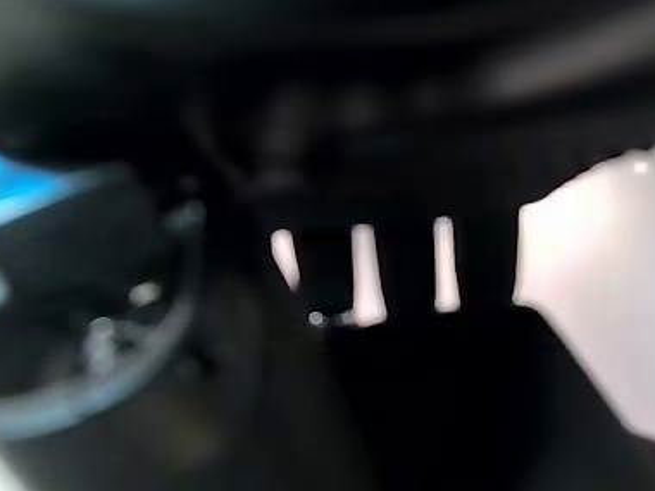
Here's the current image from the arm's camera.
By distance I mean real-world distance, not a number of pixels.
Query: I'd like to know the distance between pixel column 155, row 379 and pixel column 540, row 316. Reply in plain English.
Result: 6.5 centimeters or so.
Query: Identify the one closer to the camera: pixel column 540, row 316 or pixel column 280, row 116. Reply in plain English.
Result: Pixel column 280, row 116 is closer.
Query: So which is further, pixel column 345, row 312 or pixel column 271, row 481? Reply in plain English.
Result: Pixel column 345, row 312 sits farther back.
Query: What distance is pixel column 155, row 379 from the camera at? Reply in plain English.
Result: That's 5.4 centimeters.
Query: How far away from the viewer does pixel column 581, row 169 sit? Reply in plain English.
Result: It's 6.4 centimeters away.
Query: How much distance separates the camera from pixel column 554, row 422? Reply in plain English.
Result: It's 7.5 centimeters away.
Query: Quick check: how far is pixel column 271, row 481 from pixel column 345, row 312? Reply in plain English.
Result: They're about 6.4 centimeters apart.
